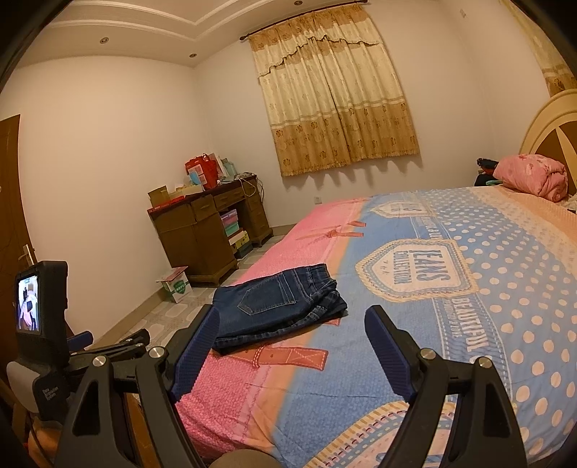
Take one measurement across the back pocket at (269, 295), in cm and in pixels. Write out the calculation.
Real span ≈ 12.8 cm
Opposite edges: (239, 308), (289, 287)
Span in the image = √((289 - 239)² + (308 - 287)²) = 54 px
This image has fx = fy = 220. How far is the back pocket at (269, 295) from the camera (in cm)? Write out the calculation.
Distance from the camera = focal length × real span / span in the image = 220 × 12.8 / 54 = 52.1 cm
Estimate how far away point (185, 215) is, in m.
1.561
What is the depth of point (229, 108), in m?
2.183
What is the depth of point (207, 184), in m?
2.096
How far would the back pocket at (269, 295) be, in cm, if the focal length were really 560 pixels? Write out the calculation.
Distance from the camera = focal length × real span / span in the image = 560 × 12.8 / 54 = 132.7 cm
